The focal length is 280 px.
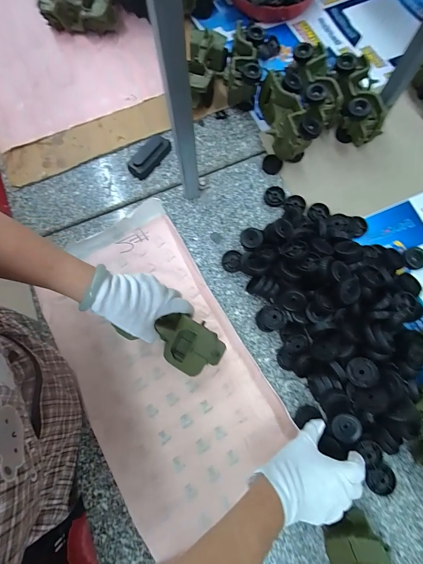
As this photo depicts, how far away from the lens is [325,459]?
1.238 ft

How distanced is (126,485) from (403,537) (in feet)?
1.427

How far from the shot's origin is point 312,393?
0.459 meters

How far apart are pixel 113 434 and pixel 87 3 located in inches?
39.45

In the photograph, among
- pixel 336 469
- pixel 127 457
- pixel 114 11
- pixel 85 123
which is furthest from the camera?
pixel 114 11

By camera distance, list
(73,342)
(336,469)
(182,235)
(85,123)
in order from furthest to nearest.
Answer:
(85,123)
(182,235)
(73,342)
(336,469)

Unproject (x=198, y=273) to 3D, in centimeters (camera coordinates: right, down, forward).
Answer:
(-2.5, -1.7, 53.4)

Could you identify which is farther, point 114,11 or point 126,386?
point 114,11

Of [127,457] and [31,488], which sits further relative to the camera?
[127,457]

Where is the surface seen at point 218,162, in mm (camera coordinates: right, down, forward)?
(16, -265, 614)

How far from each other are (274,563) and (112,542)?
9.75 inches

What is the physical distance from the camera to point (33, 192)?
59.9 centimetres

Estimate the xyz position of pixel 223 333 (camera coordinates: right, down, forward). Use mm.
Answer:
(22, 93, 503)

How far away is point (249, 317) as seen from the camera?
1.699 feet

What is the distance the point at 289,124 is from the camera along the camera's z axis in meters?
0.543

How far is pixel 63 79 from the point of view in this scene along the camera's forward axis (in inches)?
27.22

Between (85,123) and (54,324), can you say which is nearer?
(54,324)

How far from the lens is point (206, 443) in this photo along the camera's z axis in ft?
1.511

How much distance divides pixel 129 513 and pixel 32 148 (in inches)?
29.46

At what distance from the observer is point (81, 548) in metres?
0.923

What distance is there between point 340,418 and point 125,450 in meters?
0.349

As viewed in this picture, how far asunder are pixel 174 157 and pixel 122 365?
44.8 centimetres

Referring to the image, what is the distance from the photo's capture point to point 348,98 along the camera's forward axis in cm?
56.2
